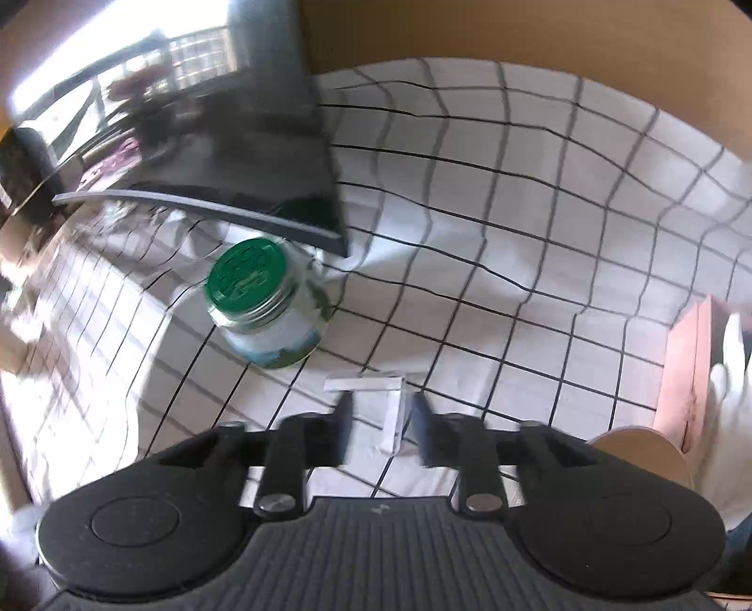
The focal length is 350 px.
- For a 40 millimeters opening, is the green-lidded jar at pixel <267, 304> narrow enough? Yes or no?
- no
